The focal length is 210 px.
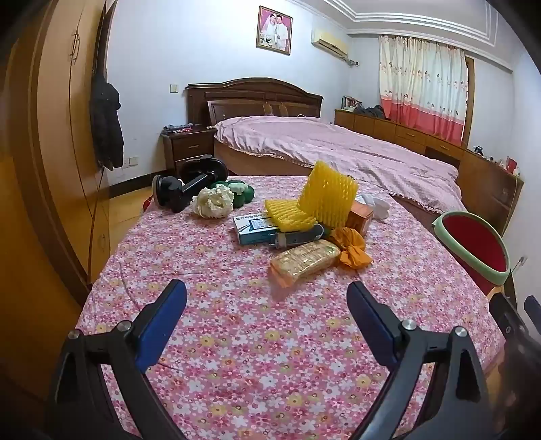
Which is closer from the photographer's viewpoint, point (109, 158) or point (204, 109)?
point (109, 158)

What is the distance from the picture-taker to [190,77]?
5.190ft

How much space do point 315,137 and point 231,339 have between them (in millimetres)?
1772

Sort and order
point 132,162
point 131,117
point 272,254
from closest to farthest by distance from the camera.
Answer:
1. point 272,254
2. point 131,117
3. point 132,162

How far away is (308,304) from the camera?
20.4 cm

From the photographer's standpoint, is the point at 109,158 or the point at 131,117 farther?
the point at 131,117

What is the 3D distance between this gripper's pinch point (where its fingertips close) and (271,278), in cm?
10.9

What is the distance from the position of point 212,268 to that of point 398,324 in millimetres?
218

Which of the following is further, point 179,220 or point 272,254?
point 179,220

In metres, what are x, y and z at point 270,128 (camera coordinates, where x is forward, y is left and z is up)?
(1.704, -0.023, 0.839)

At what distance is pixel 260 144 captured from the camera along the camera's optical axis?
1380 millimetres

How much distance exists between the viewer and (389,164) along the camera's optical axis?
41.55 inches

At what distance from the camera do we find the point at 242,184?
14.88 inches

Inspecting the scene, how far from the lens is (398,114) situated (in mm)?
2493

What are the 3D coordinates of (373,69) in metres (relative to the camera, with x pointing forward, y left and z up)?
(2.543, -1.860, 2.718)

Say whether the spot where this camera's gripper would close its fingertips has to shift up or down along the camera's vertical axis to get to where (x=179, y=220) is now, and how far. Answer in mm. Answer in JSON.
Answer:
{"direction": "up", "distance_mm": 40}

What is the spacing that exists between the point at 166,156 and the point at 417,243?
204.3 centimetres

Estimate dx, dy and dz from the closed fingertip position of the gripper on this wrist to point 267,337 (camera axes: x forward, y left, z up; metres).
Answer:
(0.042, 0.000, -0.070)

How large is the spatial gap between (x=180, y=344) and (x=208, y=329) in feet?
0.108

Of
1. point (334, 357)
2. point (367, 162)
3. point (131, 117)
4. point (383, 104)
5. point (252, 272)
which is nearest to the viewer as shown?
point (334, 357)

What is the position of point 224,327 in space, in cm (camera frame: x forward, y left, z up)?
(17.8, 4.2, -9.9)

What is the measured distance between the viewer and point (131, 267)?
9.03 inches

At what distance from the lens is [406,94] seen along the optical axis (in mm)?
2242

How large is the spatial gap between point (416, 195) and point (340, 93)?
3.312 meters

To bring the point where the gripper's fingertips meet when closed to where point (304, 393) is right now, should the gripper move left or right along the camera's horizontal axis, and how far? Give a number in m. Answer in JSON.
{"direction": "right", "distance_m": 0.029}

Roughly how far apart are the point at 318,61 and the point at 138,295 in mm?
3552

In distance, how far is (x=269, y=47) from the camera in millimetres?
1882
